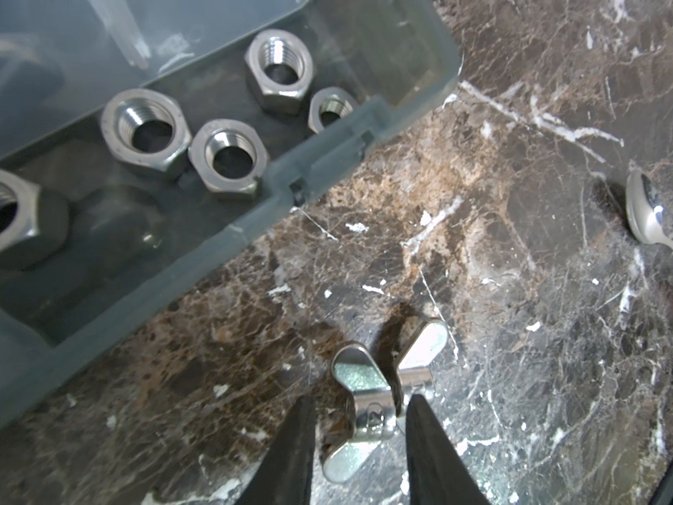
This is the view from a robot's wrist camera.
Quick one: depth of the pink-handled metal spoon at (646, 211)?
=> ~15.9 cm
checking depth order, pixel (421, 442) or pixel (233, 174) nearer the camera?
=> Pixel (421, 442)
What's the length of the vector from the pink-handled metal spoon at (646, 211) to pixel (292, 344)?
=> ~22.2 cm
Which one is less deep in the scene, pixel (656, 466) or pixel (380, 83)?
=> Pixel (380, 83)
What's the depth of pixel (415, 24) in this frame?
=> ~8.8 cm
